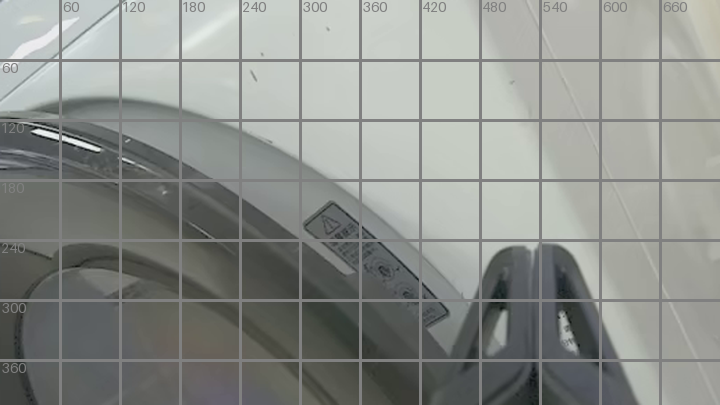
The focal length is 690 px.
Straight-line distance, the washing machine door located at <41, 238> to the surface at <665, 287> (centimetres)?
About 31.6 centimeters.

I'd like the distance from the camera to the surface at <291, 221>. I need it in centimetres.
About 28.8 centimeters.

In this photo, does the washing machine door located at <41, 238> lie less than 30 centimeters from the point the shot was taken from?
No.

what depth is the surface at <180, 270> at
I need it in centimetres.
About 33.2 centimeters.

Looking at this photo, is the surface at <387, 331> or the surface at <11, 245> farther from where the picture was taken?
The surface at <11, 245>.

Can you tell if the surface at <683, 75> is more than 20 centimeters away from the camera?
Yes.

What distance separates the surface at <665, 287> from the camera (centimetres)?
About 30.1 centimeters.

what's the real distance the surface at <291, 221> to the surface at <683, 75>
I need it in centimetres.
About 34.2 centimeters.

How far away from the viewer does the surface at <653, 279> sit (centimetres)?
About 29.2 centimeters.

